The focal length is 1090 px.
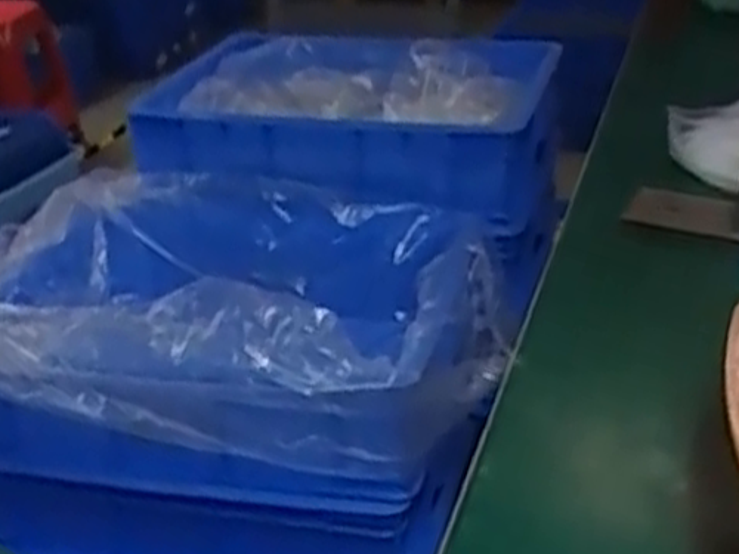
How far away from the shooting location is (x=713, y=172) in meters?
0.776

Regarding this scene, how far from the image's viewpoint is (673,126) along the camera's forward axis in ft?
2.593

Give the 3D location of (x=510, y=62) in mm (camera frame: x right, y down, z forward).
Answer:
(152, -230, 1179)

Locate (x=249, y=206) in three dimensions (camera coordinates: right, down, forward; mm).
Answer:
(-118, -69, 1070)

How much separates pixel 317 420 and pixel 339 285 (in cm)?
28.2

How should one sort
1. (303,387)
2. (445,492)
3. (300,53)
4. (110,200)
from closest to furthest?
(303,387), (445,492), (110,200), (300,53)

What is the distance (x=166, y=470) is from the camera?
2.762ft

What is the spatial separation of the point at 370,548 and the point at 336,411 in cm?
12.9

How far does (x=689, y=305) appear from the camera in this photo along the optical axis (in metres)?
0.713

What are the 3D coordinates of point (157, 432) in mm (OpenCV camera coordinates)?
(-158, 116, 816)

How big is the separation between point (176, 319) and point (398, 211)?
26.7cm

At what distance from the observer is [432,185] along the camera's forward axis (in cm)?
103.8

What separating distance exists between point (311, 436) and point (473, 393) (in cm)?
13.2

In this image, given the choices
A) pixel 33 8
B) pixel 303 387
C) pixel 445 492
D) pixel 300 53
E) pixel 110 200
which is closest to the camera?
pixel 303 387

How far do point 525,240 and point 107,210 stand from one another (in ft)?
1.349

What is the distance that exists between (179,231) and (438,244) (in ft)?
0.876

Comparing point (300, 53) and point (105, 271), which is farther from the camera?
point (300, 53)

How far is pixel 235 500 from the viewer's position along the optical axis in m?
0.844

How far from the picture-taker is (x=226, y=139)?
109.6cm

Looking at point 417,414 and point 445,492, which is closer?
point 417,414

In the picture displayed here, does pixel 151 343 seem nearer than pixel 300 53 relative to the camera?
Yes

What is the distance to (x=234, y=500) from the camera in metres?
0.845

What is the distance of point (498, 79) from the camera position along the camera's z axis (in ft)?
3.912
